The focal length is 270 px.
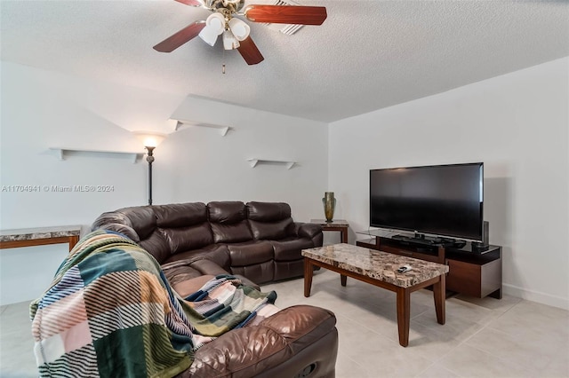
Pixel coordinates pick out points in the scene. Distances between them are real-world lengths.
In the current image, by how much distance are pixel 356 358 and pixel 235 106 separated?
11.4 feet

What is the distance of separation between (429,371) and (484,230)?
1.65 m

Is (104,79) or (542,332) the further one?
(104,79)

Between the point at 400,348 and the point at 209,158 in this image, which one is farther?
the point at 209,158

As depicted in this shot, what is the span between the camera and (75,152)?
9.70ft

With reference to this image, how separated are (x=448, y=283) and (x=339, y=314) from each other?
1.25m

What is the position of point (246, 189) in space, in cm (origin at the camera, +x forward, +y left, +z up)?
(418, 59, -1)

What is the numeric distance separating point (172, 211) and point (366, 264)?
87.2 inches

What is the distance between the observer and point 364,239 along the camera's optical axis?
4.23 meters

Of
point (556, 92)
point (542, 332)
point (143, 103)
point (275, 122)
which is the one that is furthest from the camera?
point (275, 122)

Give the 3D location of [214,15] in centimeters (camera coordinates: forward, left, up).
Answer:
(155, 40, 101)

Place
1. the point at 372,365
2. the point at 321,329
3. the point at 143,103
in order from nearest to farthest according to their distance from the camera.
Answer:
1. the point at 321,329
2. the point at 372,365
3. the point at 143,103

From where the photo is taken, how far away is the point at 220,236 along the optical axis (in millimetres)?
3381

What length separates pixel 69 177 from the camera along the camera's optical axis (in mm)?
2928

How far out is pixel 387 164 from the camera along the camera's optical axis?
409 cm

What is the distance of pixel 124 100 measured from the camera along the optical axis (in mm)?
3215

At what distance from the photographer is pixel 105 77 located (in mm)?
3000

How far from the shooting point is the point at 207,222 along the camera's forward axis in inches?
136

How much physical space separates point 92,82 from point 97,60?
0.57 m

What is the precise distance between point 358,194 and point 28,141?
14.2ft

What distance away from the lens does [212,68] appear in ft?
9.01

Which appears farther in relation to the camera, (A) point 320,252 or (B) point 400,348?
(A) point 320,252

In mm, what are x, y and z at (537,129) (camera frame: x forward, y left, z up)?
(2721, -2573, 611)
